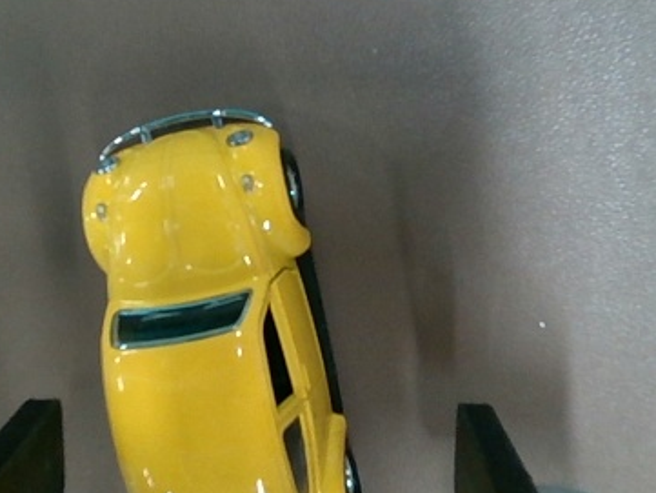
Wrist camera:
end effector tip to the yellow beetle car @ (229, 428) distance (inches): 1.7
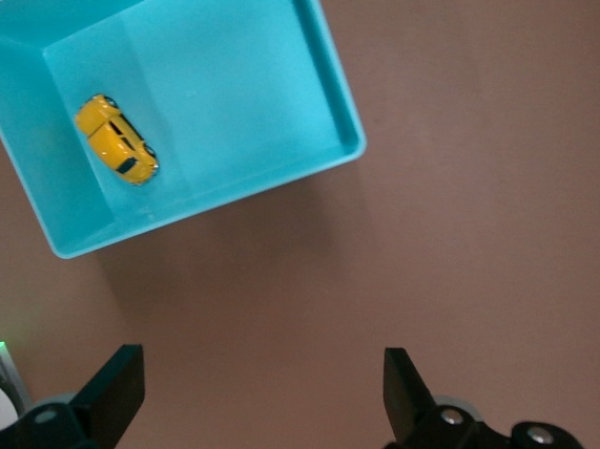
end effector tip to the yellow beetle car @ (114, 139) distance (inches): 13.9
